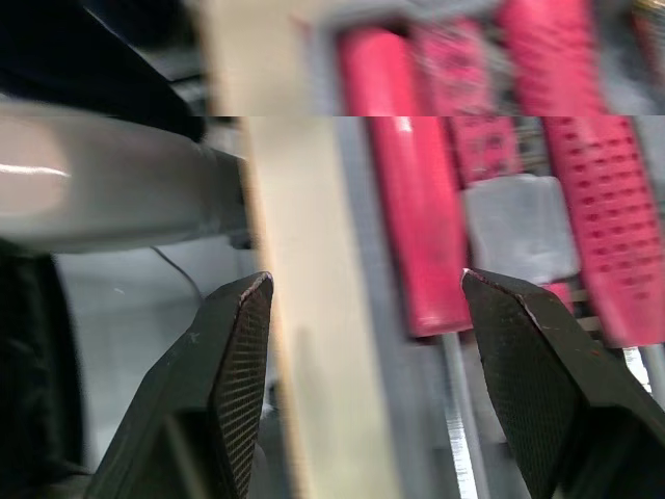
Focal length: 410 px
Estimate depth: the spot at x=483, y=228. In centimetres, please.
The spot at x=483, y=228 is at a depth of 12 cm.
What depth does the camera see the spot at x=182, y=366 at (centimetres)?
The depth of the spot at x=182, y=366 is 6 cm.
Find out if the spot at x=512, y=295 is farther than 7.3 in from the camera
nope
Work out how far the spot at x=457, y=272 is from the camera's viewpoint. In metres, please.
From the lens, the spot at x=457, y=272 is about 0.12 m away.
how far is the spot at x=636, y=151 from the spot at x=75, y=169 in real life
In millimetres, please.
distance from the spot at x=75, y=169 to the spot at x=636, y=151 is roughly 279 mm
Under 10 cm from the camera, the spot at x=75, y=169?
nope
